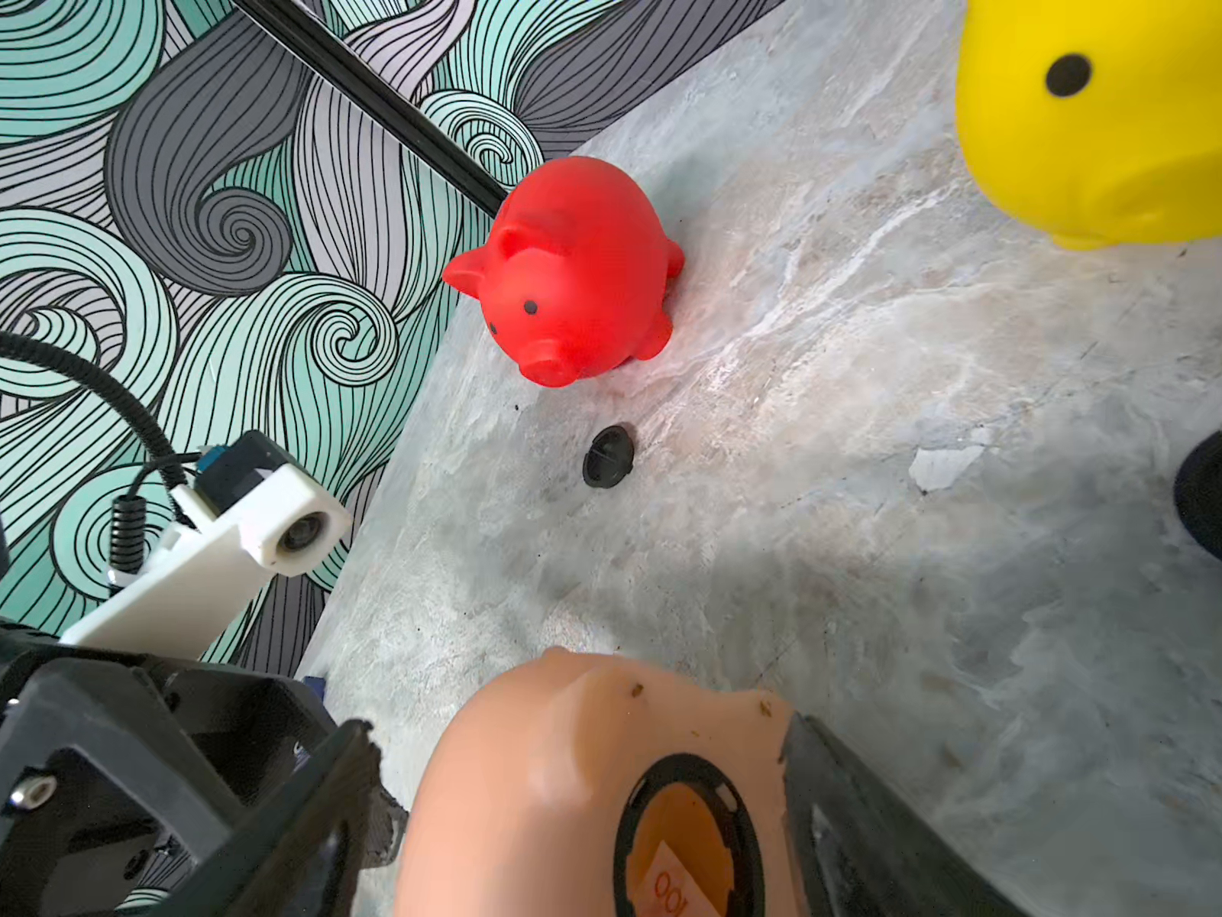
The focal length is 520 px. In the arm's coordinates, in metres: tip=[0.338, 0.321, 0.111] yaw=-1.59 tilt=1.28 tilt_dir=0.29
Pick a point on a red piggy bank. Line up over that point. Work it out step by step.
Red piggy bank: at (573, 270)
Spot straight below the gripper: (830, 810)
Offset right in the picture ~ -0.029 m
Offset up in the picture ~ 0.208 m
Picture right, in the arm's axes = (cos(yaw), sin(yaw)) = (cos(-1.59), sin(-1.59)) = (-0.019, -1.000)
Picture up, in the arm's axes = (-sin(yaw), cos(yaw)) = (1.000, -0.019)
Move = offset right * picture right + offset up * picture up = -0.029 * (-0.019, -1.000) + 0.208 * (1.000, -0.019) = (0.209, 0.025) m
Goal = tip + move = (0.338, 0.321) + (0.209, 0.025) = (0.547, 0.346) m
Length of the move = sqrt(0.209**2 + 0.025**2) = 0.210 m
Lined up already (within 0.02 m)? 0.210 >= 0.02, so no
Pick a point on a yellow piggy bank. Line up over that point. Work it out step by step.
Yellow piggy bank: at (1121, 119)
Spot straight below the gripper: (830, 810)
Offset right in the picture ~ 0.127 m
Offset up in the picture ~ 0.103 m
Picture right, in the arm's axes = (cos(yaw), sin(yaw)) = (cos(-1.59), sin(-1.59)) = (-0.019, -1.000)
Picture up, in the arm's axes = (-sin(yaw), cos(yaw)) = (1.000, -0.019)
Move = offset right * picture right + offset up * picture up = 0.127 * (-0.019, -1.000) + 0.103 * (1.000, -0.019) = (0.101, -0.129) m
Goal = tip + move = (0.338, 0.321) + (0.101, -0.129) = (0.439, 0.192) m
Length of the move = sqrt(0.101**2 + (-0.129)**2) = 0.164 m
Lined up already (within 0.02 m)? 0.164 >= 0.02, so no
